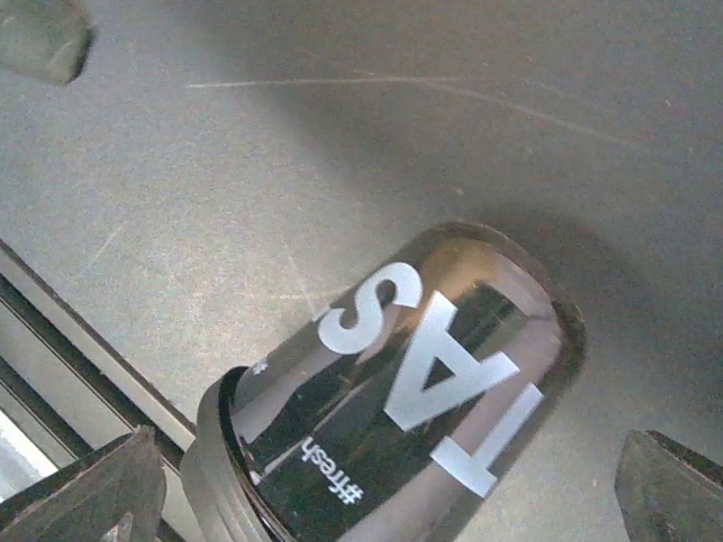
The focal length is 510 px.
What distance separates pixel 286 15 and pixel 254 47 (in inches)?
0.74

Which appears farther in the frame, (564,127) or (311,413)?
(564,127)

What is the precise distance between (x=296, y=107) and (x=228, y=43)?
0.138 feet

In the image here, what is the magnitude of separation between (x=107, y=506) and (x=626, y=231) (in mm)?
179

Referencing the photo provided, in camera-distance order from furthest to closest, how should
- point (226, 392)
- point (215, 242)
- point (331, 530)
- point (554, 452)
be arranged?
1. point (215, 242)
2. point (554, 452)
3. point (226, 392)
4. point (331, 530)

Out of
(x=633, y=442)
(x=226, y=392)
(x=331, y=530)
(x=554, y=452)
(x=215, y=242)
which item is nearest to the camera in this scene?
(x=633, y=442)

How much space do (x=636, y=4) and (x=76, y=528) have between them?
0.733ft

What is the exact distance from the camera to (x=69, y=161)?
0.233m

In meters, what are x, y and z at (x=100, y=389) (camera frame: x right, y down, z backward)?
(-0.116, 0.053, -0.227)

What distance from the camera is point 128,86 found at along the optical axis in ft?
0.745

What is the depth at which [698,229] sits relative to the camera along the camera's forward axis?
0.178 m

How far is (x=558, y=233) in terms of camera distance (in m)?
0.188

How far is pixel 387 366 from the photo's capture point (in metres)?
0.128

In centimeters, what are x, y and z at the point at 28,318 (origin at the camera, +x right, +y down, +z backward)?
(-15.2, 2.2, -23.5)

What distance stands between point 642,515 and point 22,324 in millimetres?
253

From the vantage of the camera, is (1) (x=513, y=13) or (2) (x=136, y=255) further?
(2) (x=136, y=255)

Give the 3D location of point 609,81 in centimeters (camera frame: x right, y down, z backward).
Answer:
(9.1, -7.0, -18.5)

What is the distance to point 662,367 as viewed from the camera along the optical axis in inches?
7.08

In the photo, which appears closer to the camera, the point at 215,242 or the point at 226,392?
the point at 226,392

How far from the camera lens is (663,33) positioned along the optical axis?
181 mm

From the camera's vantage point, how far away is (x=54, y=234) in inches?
9.21

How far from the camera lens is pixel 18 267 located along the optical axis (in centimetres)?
23.6
